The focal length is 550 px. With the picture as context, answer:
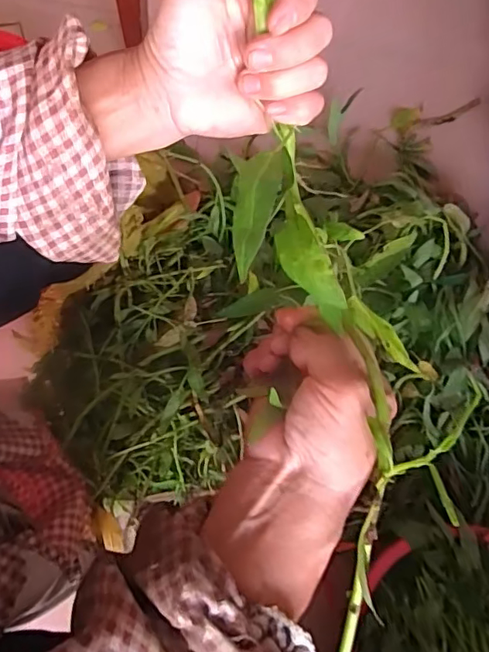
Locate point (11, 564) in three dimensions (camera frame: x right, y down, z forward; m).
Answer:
(-0.162, 0.161, 0.382)

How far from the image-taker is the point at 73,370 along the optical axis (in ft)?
2.09

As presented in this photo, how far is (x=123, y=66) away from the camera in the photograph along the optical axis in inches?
10.64

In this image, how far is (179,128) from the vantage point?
287 mm

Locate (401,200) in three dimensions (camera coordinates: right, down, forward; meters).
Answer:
(0.207, -0.175, 0.756)

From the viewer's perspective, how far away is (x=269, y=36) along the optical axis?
10.14 inches

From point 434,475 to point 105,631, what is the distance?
538 millimetres

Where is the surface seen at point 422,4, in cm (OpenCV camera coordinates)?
(30.4, -56.0, 92.7)

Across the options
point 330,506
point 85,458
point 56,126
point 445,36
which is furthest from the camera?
point 445,36

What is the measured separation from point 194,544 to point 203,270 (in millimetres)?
388

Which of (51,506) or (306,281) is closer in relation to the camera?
(306,281)

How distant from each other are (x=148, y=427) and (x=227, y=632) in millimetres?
412

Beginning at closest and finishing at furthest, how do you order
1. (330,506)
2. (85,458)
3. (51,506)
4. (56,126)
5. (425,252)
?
(56,126) → (330,506) → (51,506) → (85,458) → (425,252)

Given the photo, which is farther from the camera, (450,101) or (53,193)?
(450,101)

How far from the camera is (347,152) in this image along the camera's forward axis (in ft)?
2.80

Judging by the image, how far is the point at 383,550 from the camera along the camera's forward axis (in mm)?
685

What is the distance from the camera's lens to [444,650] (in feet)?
2.04

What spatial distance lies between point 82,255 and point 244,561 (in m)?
0.18

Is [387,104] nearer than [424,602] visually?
No

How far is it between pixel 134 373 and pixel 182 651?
38.8 centimetres

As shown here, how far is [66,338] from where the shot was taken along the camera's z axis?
0.66 metres

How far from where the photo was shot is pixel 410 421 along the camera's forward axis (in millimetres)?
693

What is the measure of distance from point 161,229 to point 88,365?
18.2cm
